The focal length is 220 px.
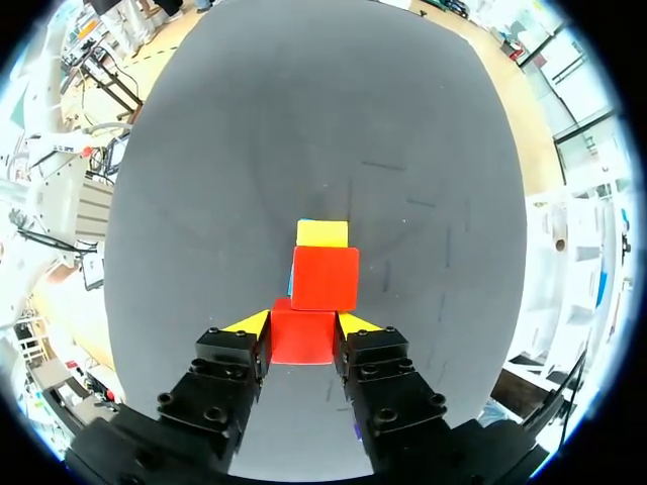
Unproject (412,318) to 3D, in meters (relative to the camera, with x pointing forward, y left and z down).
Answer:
(0.210, -0.117, 0.095)

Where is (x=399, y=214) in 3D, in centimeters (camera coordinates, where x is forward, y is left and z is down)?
(21.8, -9.8, -2.3)

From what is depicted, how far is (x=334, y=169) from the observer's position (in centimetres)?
21.9

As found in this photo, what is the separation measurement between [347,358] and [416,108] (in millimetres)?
300

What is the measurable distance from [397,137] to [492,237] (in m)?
0.194

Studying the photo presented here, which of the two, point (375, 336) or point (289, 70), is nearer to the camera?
point (375, 336)

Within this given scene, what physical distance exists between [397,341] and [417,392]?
0.082 ft

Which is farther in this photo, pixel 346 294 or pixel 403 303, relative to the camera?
pixel 403 303

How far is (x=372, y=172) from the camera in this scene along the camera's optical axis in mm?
220

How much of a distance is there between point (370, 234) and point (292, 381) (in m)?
0.187

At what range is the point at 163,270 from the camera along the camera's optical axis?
0.207 metres

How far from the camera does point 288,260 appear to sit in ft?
0.694

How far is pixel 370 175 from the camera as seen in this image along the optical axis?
0.220m

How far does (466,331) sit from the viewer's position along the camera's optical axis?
21.0 centimetres

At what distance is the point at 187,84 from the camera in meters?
0.223

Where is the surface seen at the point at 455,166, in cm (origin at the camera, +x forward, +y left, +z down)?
(22.4, -19.2, -9.1)

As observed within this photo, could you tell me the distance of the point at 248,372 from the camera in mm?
63

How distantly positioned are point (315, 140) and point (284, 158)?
0.040m

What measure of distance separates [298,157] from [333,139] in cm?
4.4

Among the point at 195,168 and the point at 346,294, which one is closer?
the point at 346,294

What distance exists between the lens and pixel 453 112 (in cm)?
23.0
